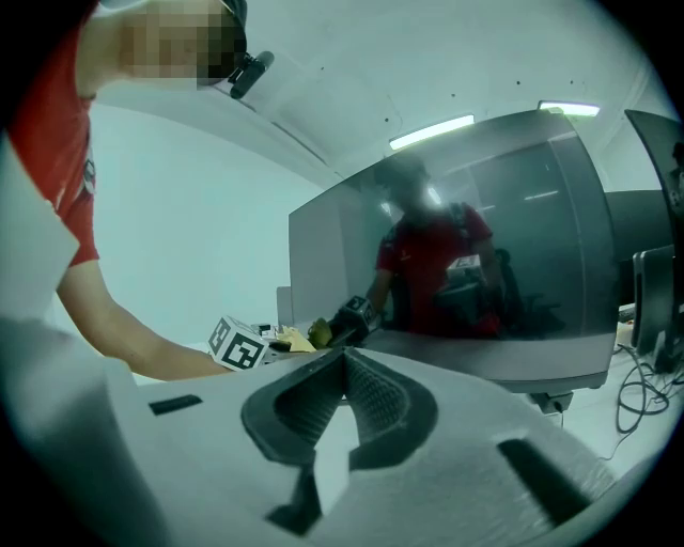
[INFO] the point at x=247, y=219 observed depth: 141.8 centimeters.
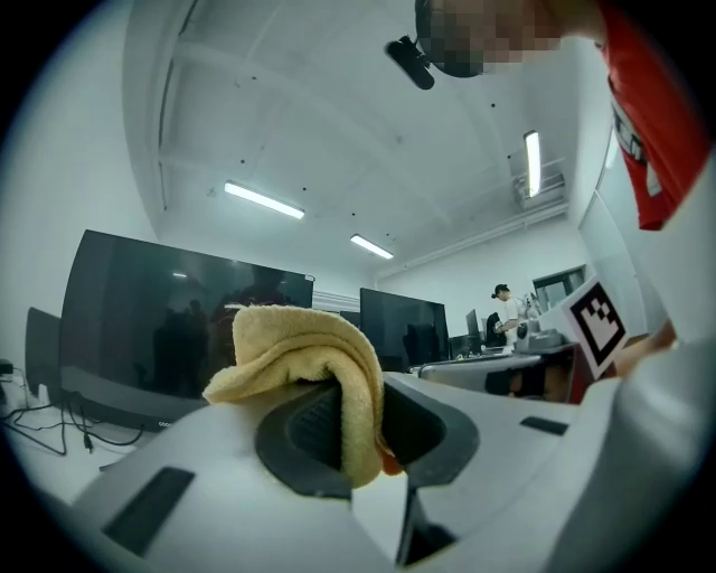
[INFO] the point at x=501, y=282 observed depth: 288.5 centimeters.
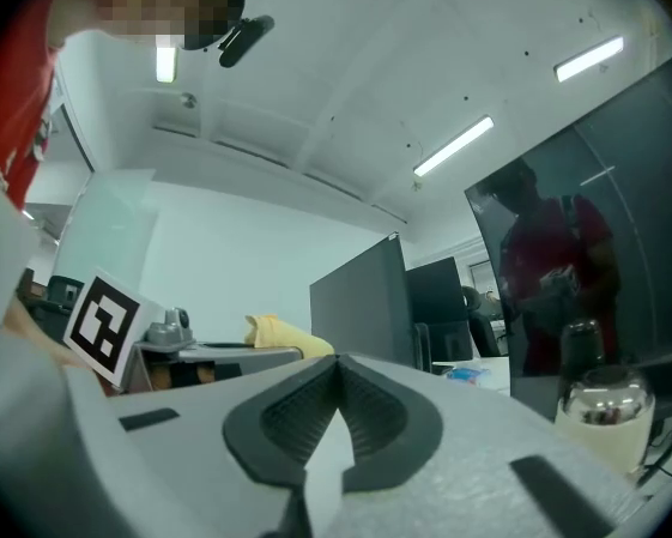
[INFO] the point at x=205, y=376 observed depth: 10.6 centimeters.
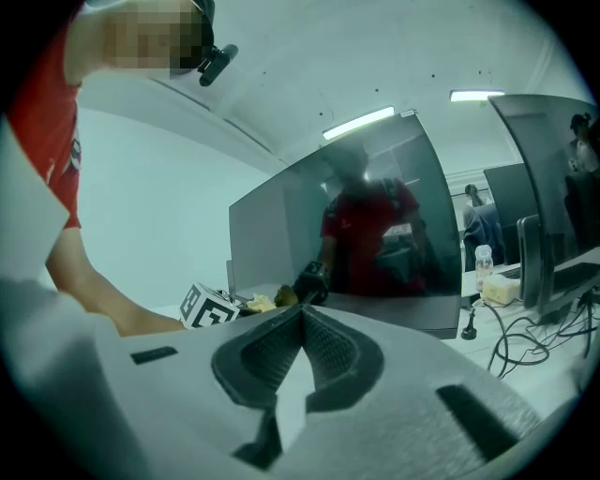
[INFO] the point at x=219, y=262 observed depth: 151.8 centimeters.
